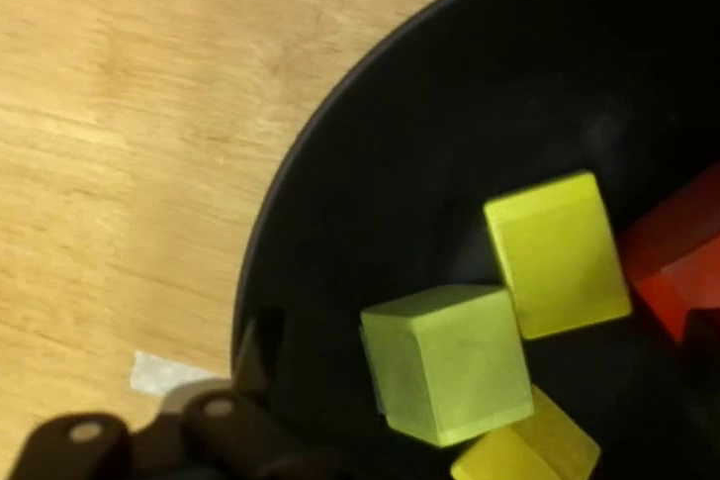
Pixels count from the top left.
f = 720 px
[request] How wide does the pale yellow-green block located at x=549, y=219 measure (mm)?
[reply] 28 mm.
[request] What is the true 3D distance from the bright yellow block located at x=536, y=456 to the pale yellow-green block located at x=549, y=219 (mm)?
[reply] 62 mm.
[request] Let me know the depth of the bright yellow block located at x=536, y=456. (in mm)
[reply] 190 mm.
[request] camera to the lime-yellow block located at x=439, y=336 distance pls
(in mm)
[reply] 175 mm.
